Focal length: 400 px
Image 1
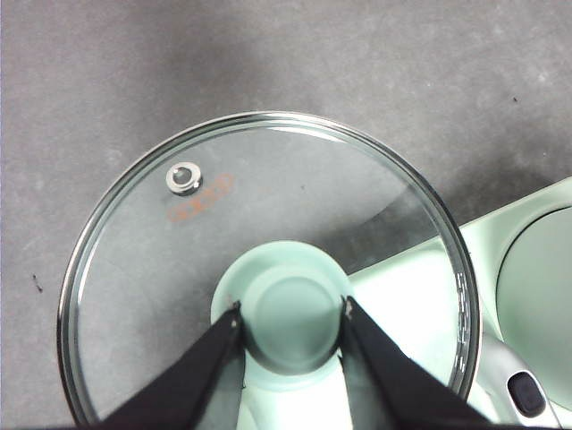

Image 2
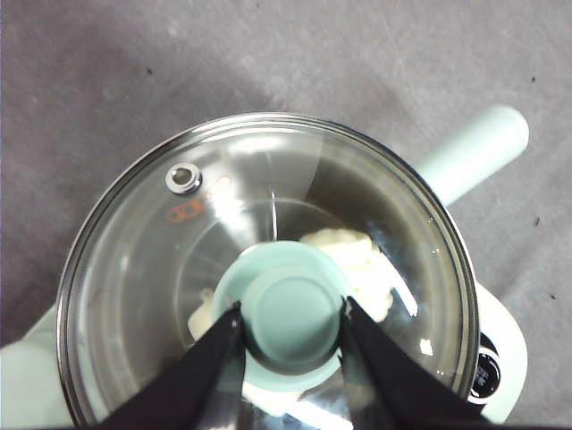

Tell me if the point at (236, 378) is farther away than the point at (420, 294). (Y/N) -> N
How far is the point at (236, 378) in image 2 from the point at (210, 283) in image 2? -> The distance is about 0.075 meters.
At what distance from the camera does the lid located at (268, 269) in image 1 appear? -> The depth is 0.117 meters.
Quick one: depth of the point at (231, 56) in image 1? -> I'd estimate 0.379 meters.
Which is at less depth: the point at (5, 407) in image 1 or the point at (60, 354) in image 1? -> Looks like the point at (60, 354) in image 1.
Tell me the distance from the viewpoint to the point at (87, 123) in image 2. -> Somewhere near 0.307 meters.
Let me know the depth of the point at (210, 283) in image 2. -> It's roughly 0.179 meters from the lens.
